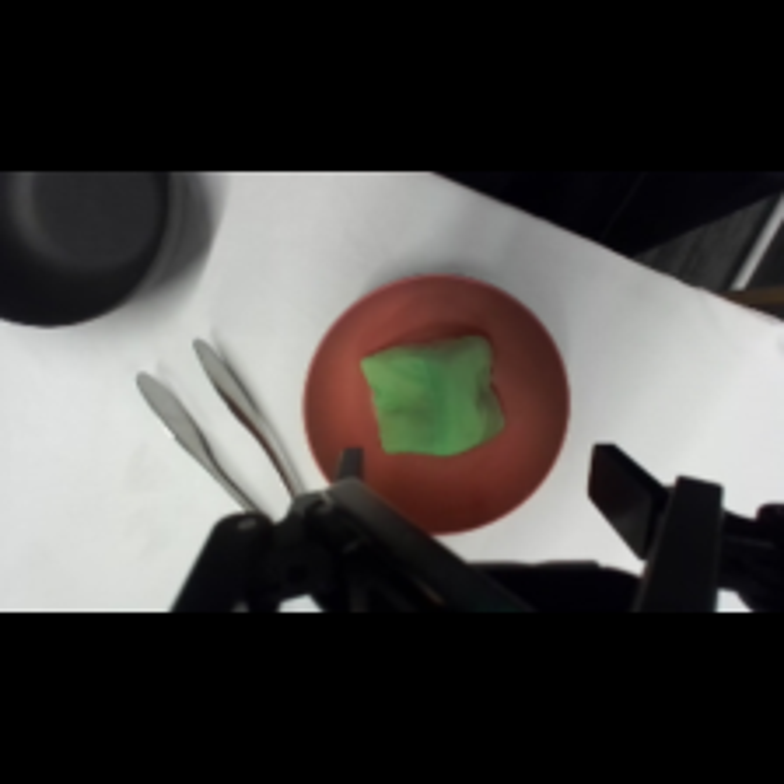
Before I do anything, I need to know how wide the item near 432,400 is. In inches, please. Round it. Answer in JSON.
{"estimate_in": 3}
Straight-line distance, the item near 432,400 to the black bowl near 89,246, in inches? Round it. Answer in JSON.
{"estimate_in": 11}
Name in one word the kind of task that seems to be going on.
Serving
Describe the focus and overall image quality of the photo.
The image is soft and slightly blurry, with low fine detail.
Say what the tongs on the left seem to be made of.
Shiny metal
